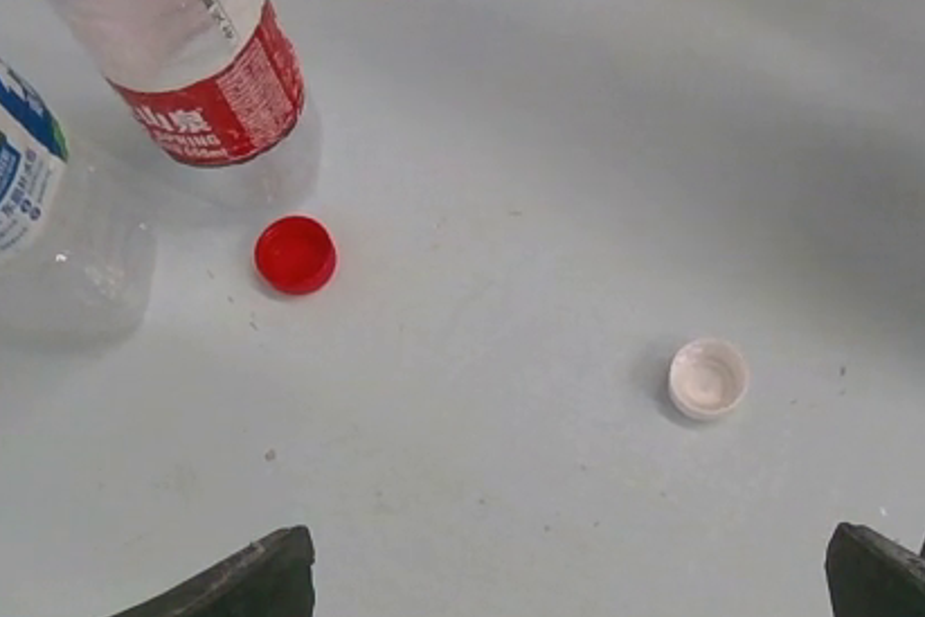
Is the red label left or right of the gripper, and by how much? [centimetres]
left: 12.0 cm
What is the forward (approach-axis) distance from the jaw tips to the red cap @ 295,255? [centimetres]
21.0 cm
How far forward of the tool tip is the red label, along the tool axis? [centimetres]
20.6 cm
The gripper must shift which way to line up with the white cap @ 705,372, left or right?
right
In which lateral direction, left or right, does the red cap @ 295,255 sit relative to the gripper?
left
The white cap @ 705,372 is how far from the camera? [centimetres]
35.7 cm
